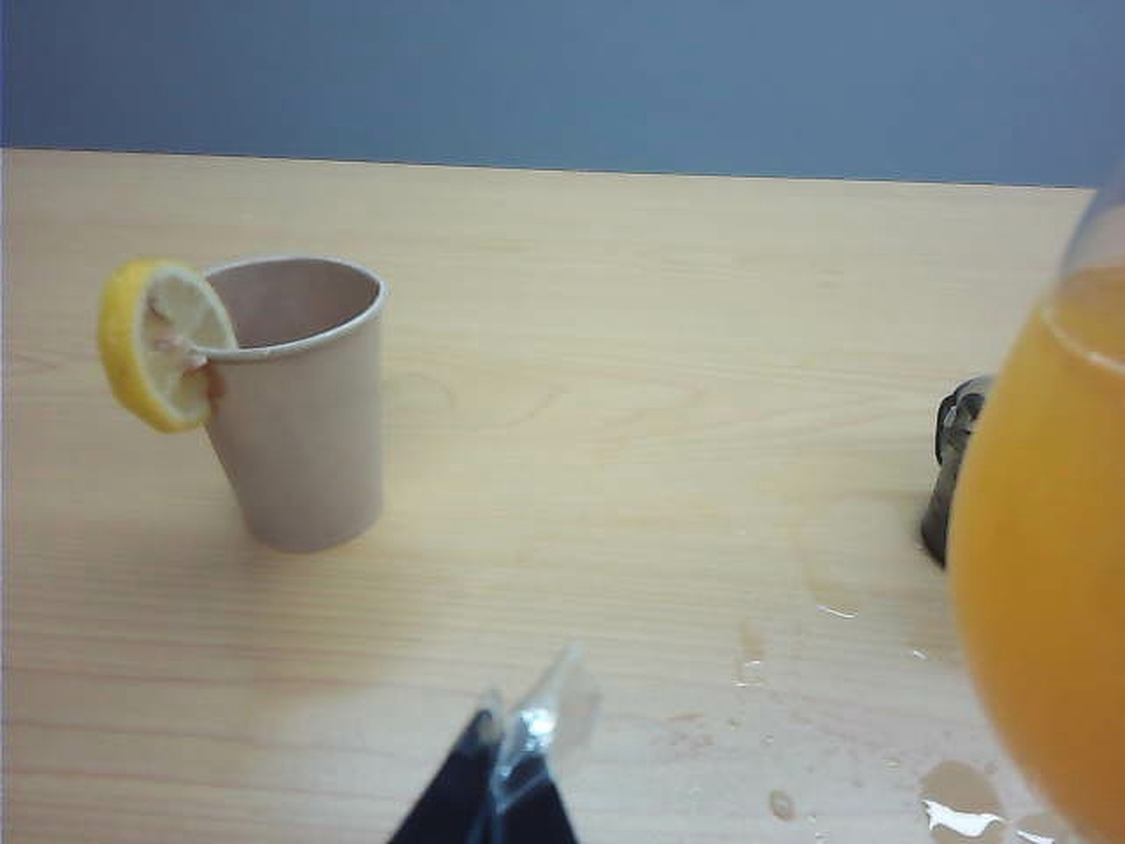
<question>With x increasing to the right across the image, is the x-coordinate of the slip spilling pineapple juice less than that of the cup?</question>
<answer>No.</answer>
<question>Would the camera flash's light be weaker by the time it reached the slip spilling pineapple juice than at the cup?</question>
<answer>No.</answer>
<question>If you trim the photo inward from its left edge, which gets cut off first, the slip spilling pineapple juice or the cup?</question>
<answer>The cup.</answer>
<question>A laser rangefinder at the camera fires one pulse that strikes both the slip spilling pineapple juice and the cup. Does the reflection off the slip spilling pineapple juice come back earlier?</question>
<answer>Yes.</answer>
